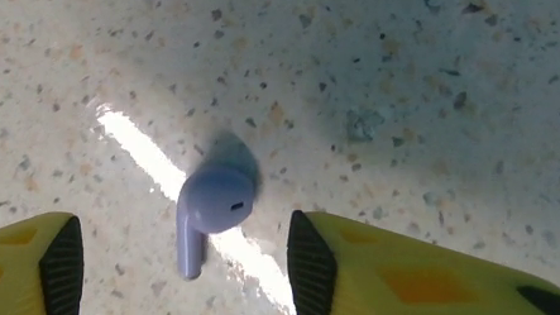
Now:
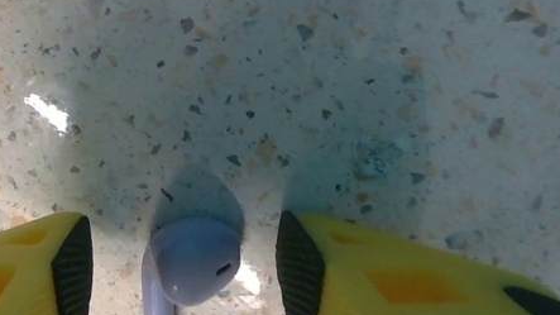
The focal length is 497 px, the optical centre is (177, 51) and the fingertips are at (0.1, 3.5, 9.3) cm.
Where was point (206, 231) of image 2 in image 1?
[228, 179]
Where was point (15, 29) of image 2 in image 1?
[91, 17]
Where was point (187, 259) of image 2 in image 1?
[212, 202]
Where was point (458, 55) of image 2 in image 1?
[426, 39]
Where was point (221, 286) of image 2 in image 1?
[238, 222]
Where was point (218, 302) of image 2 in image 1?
[236, 238]
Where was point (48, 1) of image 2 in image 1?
out of view
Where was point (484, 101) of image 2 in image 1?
[449, 78]
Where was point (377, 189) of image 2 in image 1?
[365, 150]
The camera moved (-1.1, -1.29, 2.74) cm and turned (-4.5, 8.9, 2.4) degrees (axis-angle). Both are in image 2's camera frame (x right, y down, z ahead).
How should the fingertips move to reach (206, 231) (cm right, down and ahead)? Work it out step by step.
Match in image 1: (228, 179)
Lens distortion: small
Without the rotation = (228, 179) rotated by (4.5, -8.9, -2.4) degrees = (155, 137)
Parallax in y = 137 - 231 = -94 px
Pixels from centre = 137 - 51 = 86 px
Depth = (focal length * move down - pixels from centre * move ahead) / parallax = (497 * (-1.29) - 86 * 2.74) / (-94) = (-641.13 - 235.64) / (-94) = -876.77 / (-94) = 9.3 cm
Right of the camera = (x - centre x) * depth / focal length = (206 - 177) * 9.3 / 497 = 0.5 cm
Down from the camera = (y - centre y) * depth / focal length = (231 - 51) * 9.3 / 497 = 3.4 cm
From the fingertips = (right, down, depth) - fingertips = (0.5, 3.4, 9.3) - (0.1, 3.5, 9.3) = (0.4, -0.1, 0.0) cm
Would the fingertips close on that exact spot? yes
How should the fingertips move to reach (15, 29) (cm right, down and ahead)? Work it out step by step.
Match in image 1: (91, 17)
Lens distortion: small
Without the rotation = (91, 17) rotated by (4.5, -8.9, -2.4) degrees = (5, -19)
Parallax in y = -19 - 29 = -48 px
Pixels from centre = -19 - 51 = -70 px
Depth = (focal length * move down - pixels from centre * move ahead) / parallax = (497 * (-1.29) - (-70) * 2.74) / (-48) = (-641.13 - (-191.8)) / (-48) = -449.33 / (-48) = 9.4 cm
Right of the camera = (x - centre x) * depth / focal length = (15 - 177) * 9.4 / 497 = -3.1 cm
Down from the camera = (y - centre y) * depth / focal length = (29 - 51) * 9.4 / 497 = -0.4 cm
From the fingertips = (right, down, depth) - fingertips = (-3.1, -0.4, 9.4) - (0.1, 3.5, 9.3) = (-3.2, -3.9, 0.1) cm
Would the fingertips close on that exact spot? no
